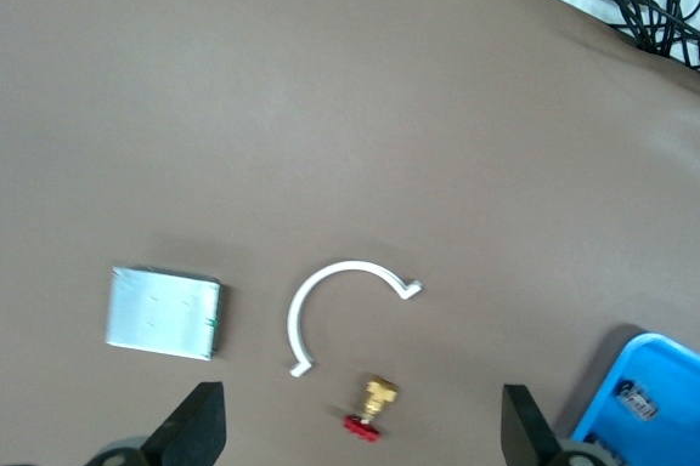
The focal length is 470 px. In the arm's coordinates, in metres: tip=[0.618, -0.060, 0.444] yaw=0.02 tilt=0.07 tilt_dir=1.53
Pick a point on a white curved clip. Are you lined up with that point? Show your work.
White curved clip: pixel (404, 290)
Going straight down, the gripper lands at: (384, 273)
Offset right in the image ≈ 0.025 m
Offset up in the image ≈ -0.021 m
Image right, in the arm's axes = (cos(yaw), sin(yaw)) = (cos(0.02), sin(0.02)) = (1.000, 0.020)
Image up, in the arm's axes = (-sin(yaw), cos(yaw)) = (-0.020, 1.000)
Move = offset right * image right + offset up * image up = 0.025 * (1.000, 0.020) + (-0.021) * (-0.020, 1.000) = (0.025, -0.021) m
Target = tip + move = (0.618, -0.060) + (0.025, -0.021) = (0.643, -0.081) m
Length of the move = sqrt(0.025^2 + (-0.021)^2) = 0.033 m
Lined up (within 0.02 m)? 0.033 >= 0.02, so no
